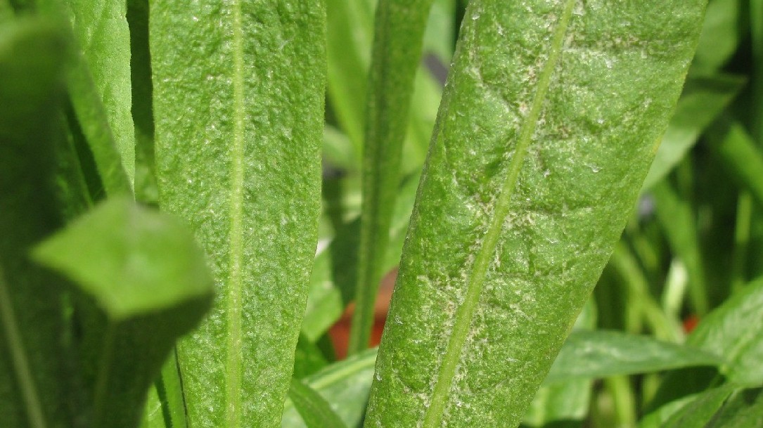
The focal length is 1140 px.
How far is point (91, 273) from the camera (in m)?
0.15
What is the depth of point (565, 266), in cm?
17.7
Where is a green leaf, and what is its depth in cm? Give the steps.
Location: (620, 356)
Edge pixels: (556, 358), (721, 359)
Size in the image = √((721 - 556)² + (359 - 358)²) = 165 px
Physical size ≈ 3.2 cm
Distance = focal length × physical size / size in the image = 1140 × 3.2 / 165 = 22.1 cm
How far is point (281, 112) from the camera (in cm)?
18.4
